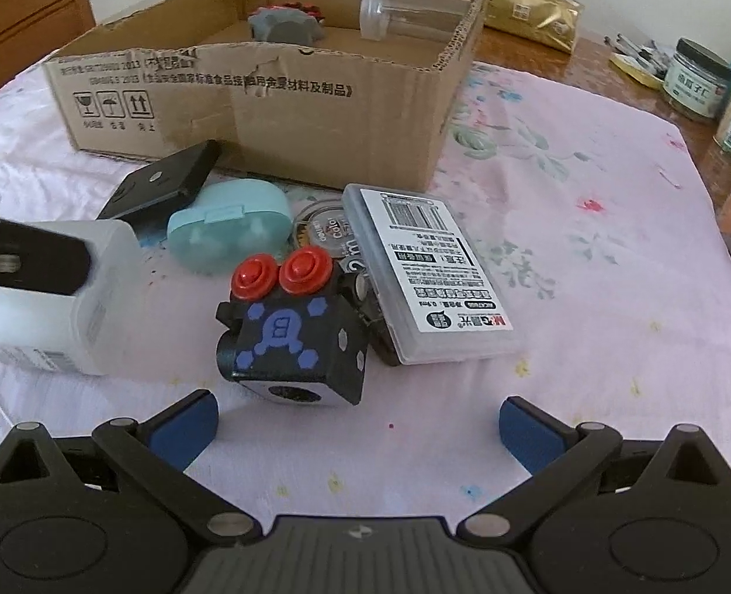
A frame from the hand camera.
1. Tell me the distance between the surface at (x=121, y=80) and the surface at (x=492, y=89). (Unit: centimeters) Round it. Don't use digits.
twenty-seven centimetres
2. I need to know if the surface at (x=685, y=466) is closer than 4 centimetres to the camera. (yes/no)
no
3. depth from camera for the surface at (x=492, y=89)
(Unit: centimeters) Round it. Don't use digits.
thirty-one centimetres
4. Is the surface at (x=317, y=404) set back farther from the camera than the surface at (x=654, y=222)? (yes/no)
no
5. Work out how far the surface at (x=610, y=372) is from the camera's viewpoint. (Unit: centimeters) Round it. Don't use digits.
sixteen centimetres
6. I'd like to know which is nearer the camera: the surface at (x=290, y=409) or the surface at (x=121, y=80).
the surface at (x=290, y=409)
